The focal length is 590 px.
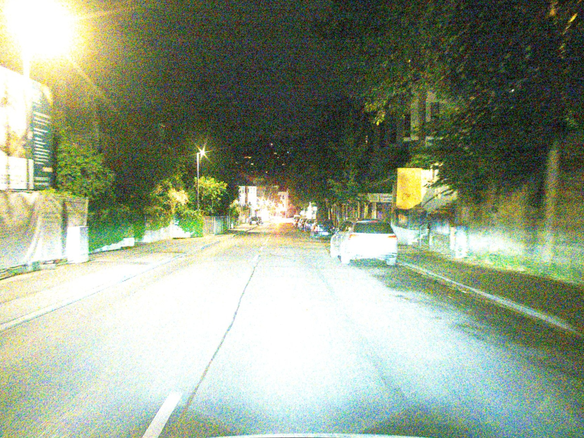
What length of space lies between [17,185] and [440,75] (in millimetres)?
11903

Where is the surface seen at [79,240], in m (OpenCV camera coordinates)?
(-6.47, 0.63, 17.98)

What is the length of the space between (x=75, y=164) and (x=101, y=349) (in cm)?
1492

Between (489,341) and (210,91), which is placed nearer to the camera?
(489,341)

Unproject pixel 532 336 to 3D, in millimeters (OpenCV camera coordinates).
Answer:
(3181, 1484, 7785)

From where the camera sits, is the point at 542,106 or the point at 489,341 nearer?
the point at 489,341

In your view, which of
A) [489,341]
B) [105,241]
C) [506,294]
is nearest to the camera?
[489,341]

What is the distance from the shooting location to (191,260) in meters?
21.1

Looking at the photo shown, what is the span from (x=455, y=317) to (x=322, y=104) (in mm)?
43485

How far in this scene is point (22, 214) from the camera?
1439 centimetres

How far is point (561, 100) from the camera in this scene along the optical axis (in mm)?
13218

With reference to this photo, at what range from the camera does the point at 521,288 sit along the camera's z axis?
11.8 meters

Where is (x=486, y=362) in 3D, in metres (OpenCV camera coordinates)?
(2.11, 1.48, 6.37)

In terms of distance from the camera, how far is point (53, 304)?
1064 centimetres

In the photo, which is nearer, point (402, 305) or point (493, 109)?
point (402, 305)

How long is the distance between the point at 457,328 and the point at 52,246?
12.2 metres

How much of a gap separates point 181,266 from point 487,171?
9.64m

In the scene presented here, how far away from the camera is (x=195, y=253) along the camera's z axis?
2558cm

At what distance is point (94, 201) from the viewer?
74.9ft

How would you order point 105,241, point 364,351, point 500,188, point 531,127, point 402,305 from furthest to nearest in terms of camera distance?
point 105,241 → point 500,188 → point 531,127 → point 402,305 → point 364,351

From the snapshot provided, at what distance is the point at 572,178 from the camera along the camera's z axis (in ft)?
42.4

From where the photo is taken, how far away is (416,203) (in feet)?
105

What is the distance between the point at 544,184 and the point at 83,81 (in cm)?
2988
